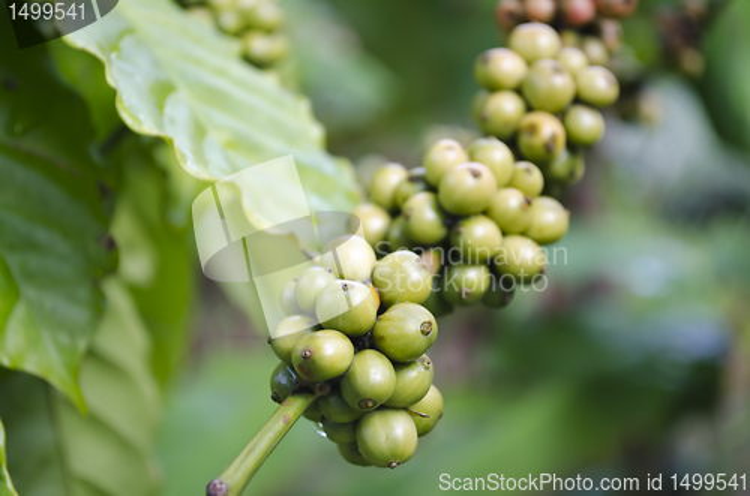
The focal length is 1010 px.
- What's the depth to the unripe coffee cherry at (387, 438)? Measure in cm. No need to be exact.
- about 20 cm
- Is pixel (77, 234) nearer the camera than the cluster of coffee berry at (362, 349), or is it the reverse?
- the cluster of coffee berry at (362, 349)
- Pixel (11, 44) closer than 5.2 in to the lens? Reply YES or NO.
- NO
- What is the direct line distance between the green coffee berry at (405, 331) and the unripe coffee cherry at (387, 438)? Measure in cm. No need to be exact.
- about 2 cm
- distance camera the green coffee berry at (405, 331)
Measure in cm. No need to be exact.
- about 20 cm
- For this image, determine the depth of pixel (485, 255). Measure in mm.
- about 238 mm
